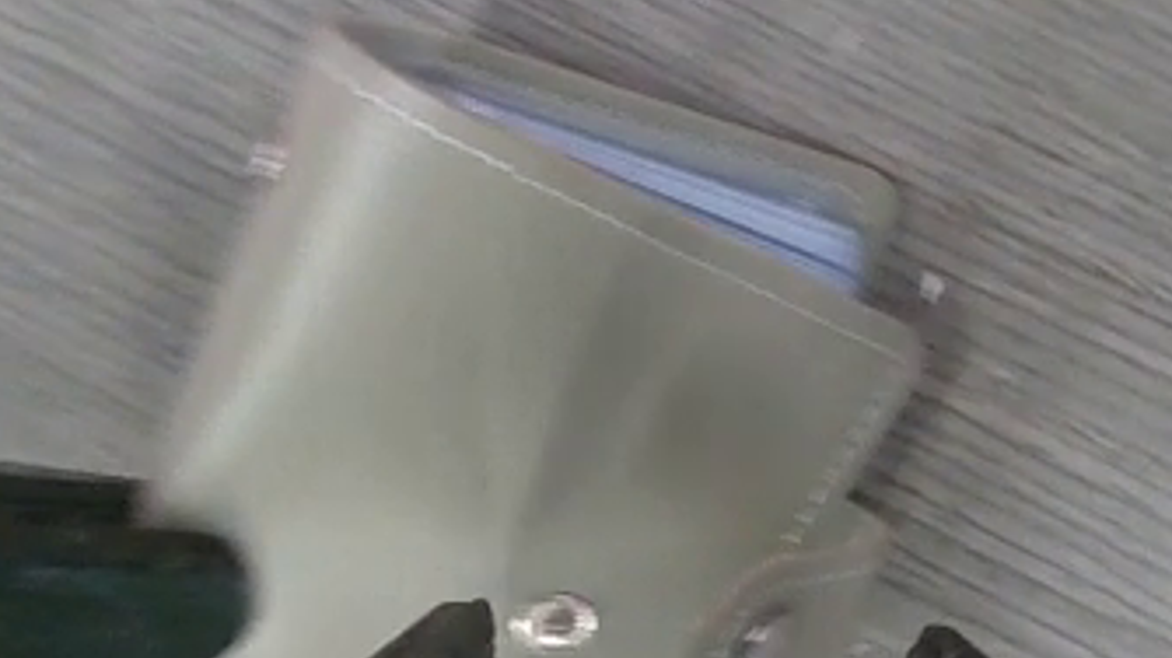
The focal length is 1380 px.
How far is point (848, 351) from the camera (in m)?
0.163
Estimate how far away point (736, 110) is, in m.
0.174
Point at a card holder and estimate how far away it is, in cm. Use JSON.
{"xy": [544, 351], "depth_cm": 14.9}
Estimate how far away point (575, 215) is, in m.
0.143
